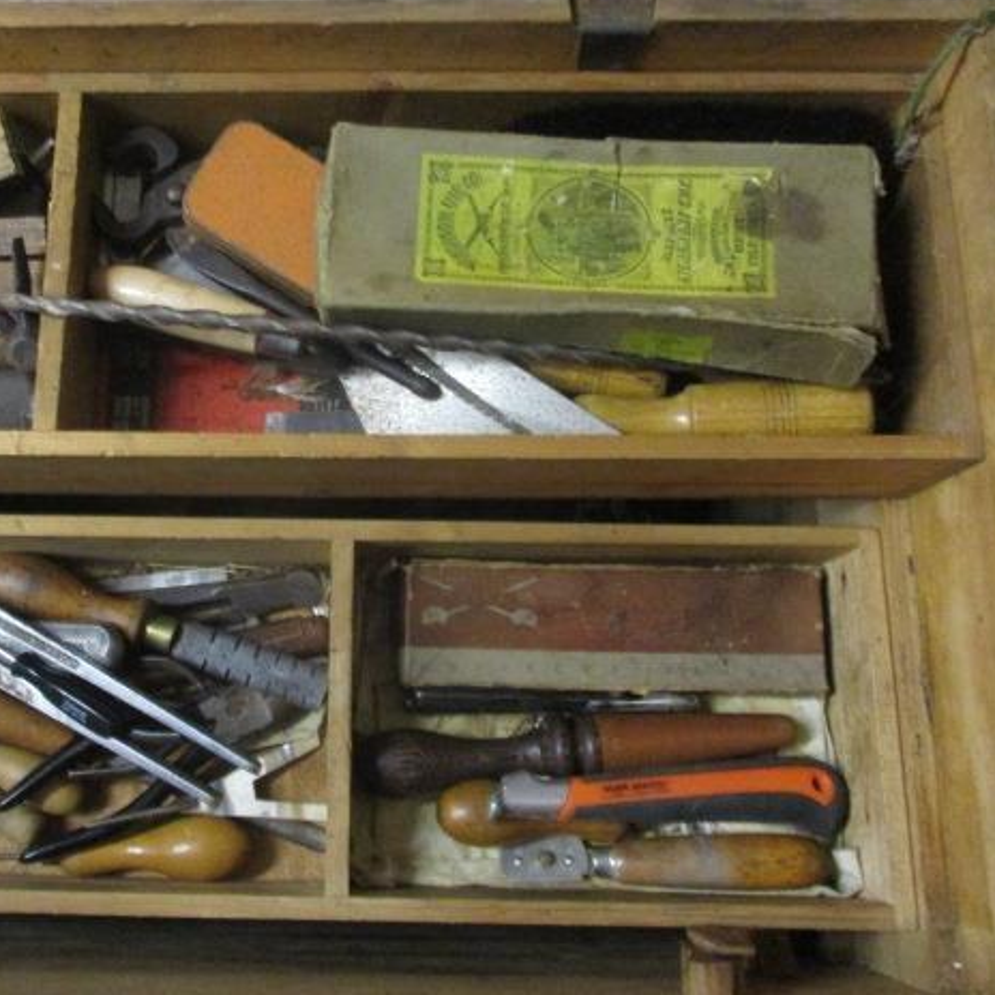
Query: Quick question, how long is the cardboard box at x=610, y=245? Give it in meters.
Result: Around 0.273 m.
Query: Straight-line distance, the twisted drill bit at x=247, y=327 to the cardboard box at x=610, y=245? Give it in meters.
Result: Around 0.186 m.
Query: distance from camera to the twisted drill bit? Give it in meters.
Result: Around 0.899 m.
